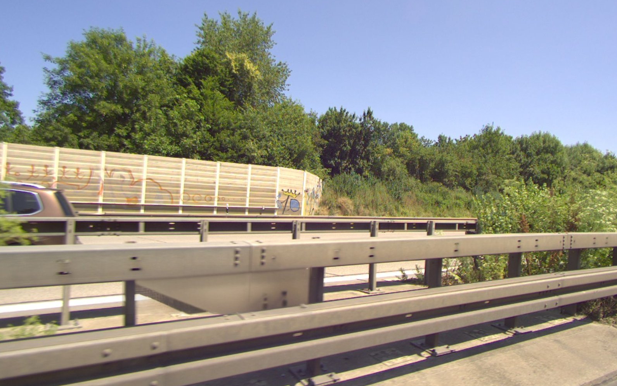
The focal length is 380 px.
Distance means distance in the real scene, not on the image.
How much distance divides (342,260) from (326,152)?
111ft

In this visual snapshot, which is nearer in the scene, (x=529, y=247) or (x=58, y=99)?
(x=529, y=247)

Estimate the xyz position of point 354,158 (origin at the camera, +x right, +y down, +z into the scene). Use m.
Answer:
(4.50, -3.23, 37.72)

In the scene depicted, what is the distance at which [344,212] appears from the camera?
31.0 metres

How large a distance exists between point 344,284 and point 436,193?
34107 mm

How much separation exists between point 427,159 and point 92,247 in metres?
42.8

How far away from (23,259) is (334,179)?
32.9 metres

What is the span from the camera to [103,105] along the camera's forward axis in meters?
24.0

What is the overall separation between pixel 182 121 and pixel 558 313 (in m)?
22.9

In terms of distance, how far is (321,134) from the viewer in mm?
36633

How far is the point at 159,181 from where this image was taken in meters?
21.2

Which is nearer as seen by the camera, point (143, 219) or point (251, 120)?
point (143, 219)

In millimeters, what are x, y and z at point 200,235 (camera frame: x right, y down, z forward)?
(-1285, 489, 4535)

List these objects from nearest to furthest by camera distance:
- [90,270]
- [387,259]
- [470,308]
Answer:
[90,270] → [387,259] → [470,308]

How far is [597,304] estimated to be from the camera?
500cm

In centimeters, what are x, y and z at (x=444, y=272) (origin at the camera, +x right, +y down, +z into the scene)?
(246, 139, 684)

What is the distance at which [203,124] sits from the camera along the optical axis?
84.7 feet

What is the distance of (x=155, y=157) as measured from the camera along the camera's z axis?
69.2ft

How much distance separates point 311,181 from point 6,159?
1805 centimetres

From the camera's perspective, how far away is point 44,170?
18.6 meters

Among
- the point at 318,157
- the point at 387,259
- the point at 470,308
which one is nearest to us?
the point at 387,259

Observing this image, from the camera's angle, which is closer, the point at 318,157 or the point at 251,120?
the point at 251,120

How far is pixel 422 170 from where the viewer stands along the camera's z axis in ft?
139
